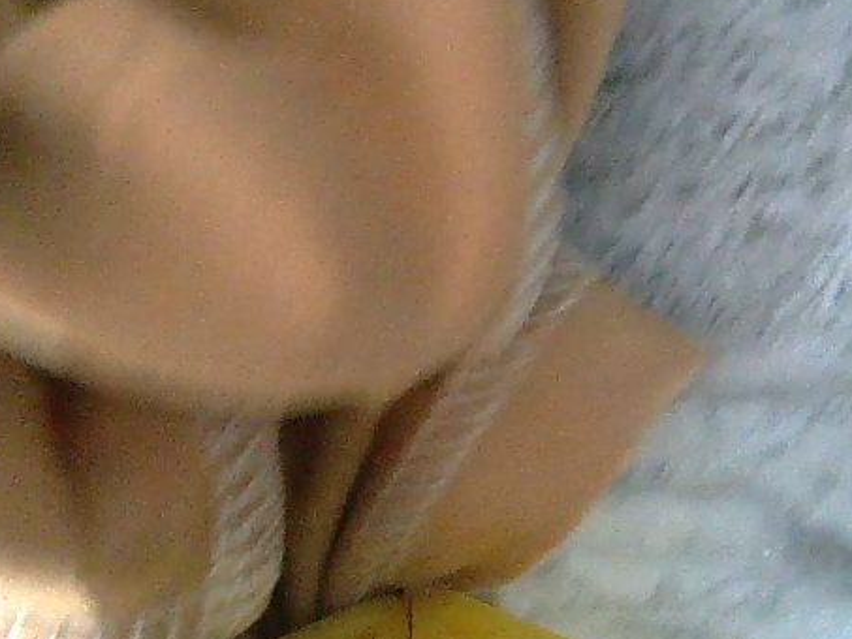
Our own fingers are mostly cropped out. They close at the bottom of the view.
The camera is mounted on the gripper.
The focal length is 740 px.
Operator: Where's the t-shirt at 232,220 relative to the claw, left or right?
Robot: left
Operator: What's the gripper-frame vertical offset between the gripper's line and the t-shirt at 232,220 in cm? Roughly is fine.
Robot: 6 centimeters up
